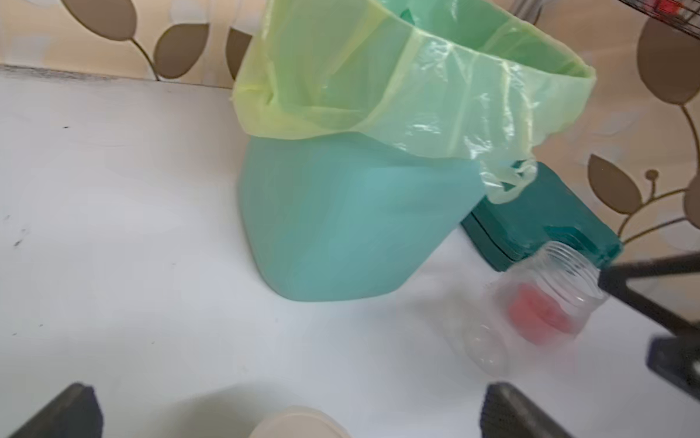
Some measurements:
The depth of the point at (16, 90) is 39.5 centimeters.
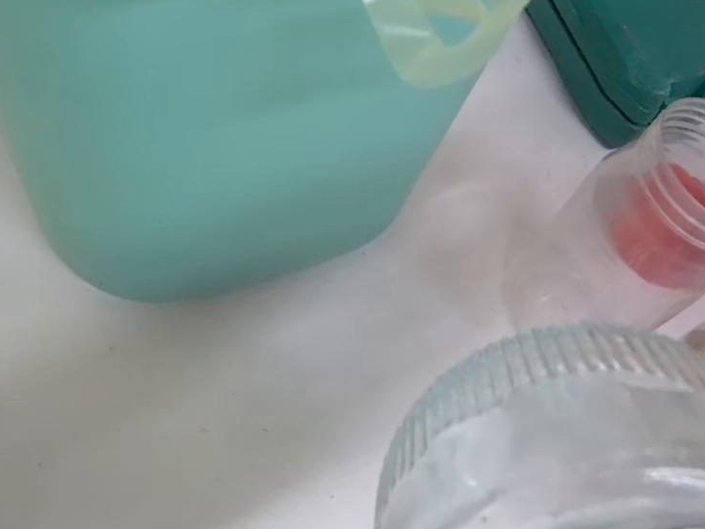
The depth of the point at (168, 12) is 16.1 centimeters.
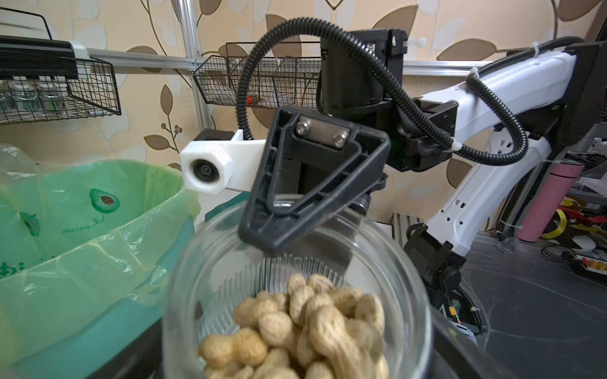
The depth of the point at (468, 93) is 22.9 centimeters.
